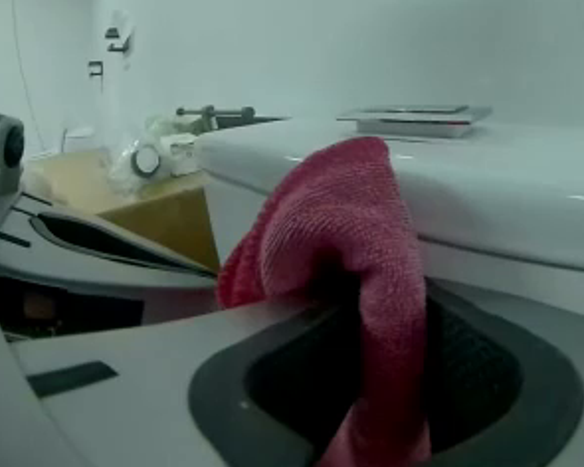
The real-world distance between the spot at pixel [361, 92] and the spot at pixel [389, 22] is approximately 96 mm.
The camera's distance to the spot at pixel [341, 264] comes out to 102 mm.
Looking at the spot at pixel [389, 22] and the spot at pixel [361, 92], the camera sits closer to the spot at pixel [389, 22].
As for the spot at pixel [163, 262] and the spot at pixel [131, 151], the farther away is the spot at pixel [131, 151].
